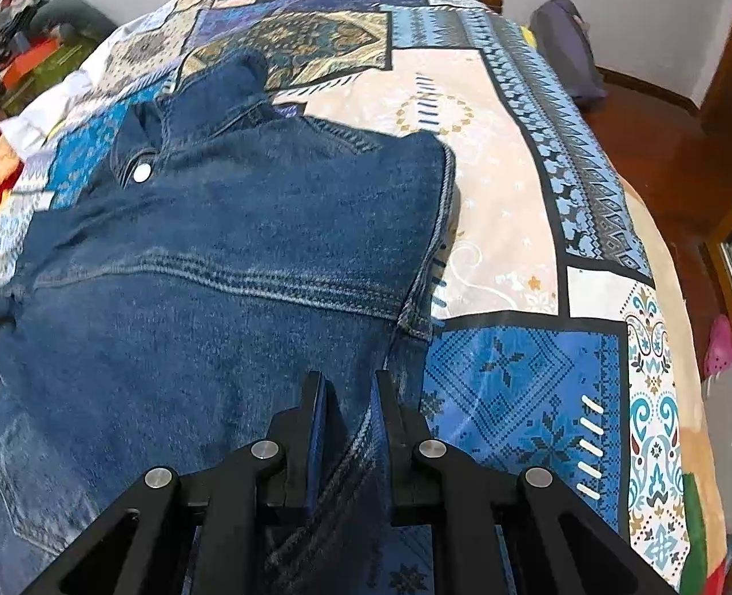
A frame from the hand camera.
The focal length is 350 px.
The camera is separated from the bedspread @ (515, 178) by 18.3 cm.
Looking through the camera, the dark bag @ (566, 46) is about 92.3 cm away.
The depth of point (489, 58) is 28.1 cm.
